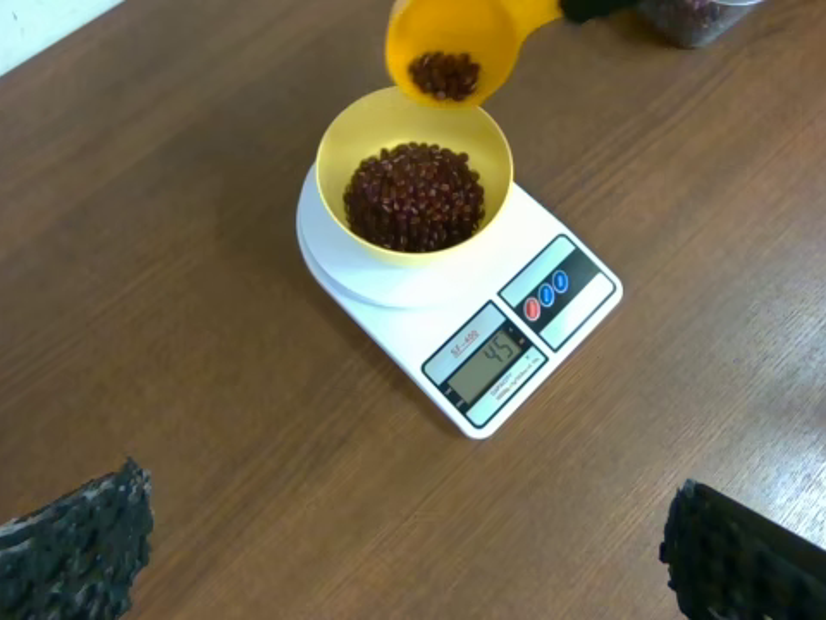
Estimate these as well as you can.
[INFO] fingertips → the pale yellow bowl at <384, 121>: 32.4 cm
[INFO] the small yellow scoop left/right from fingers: 3.0 cm to the right
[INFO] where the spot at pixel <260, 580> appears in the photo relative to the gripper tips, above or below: below
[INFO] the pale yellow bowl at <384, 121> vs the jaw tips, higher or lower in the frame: higher
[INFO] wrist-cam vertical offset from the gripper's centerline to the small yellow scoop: 7.6 cm up
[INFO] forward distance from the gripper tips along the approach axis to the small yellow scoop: 23.0 cm
